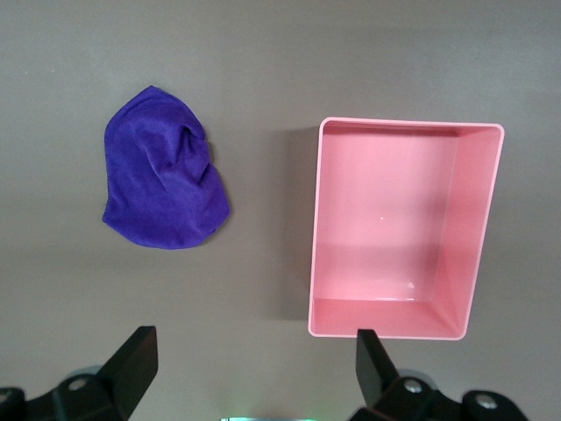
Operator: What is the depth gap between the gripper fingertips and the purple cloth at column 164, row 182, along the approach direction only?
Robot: 38.3 centimeters
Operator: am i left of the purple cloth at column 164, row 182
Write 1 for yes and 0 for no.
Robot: 0
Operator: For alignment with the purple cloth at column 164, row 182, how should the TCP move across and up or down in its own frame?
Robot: 17.3 centimeters left; 6.2 centimeters up
